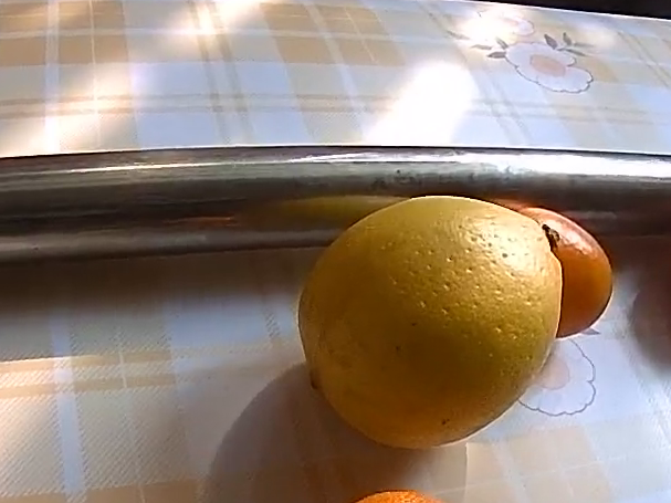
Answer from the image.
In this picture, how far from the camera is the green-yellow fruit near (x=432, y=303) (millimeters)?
Roughly 167 mm
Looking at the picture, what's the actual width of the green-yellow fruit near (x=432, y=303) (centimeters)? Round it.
Roughly 6 cm
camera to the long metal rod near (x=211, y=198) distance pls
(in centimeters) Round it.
Roughly 20 cm
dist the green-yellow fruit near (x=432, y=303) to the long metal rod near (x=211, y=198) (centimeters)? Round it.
Roughly 7 cm
